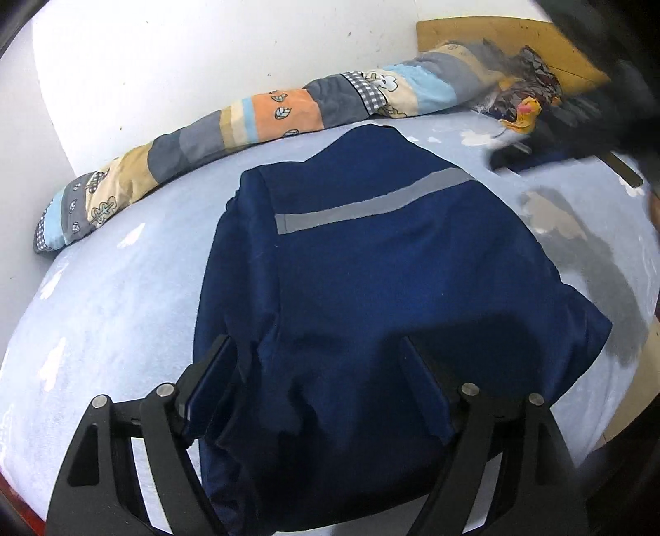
- camera proximity the patchwork quilt located at (x=231, y=124) vs the navy garment located at (x=371, y=268): the navy garment
- the bed located at (x=124, y=297) depth: 262 mm
- depth reading for the spot at pixel (x=168, y=288): 254 mm
- the spot at pixel (x=307, y=75) distance from the spot at pixel (x=250, y=147): 650 mm
- the spot at pixel (x=397, y=326) camera distance: 126 mm
- the spot at pixel (x=414, y=257) observed depth: 151 mm
- viewer distance to the spot at pixel (x=456, y=212): 163 mm
- Distance (the navy garment located at (x=371, y=268), the patchwork quilt located at (x=231, y=124)): 579 mm
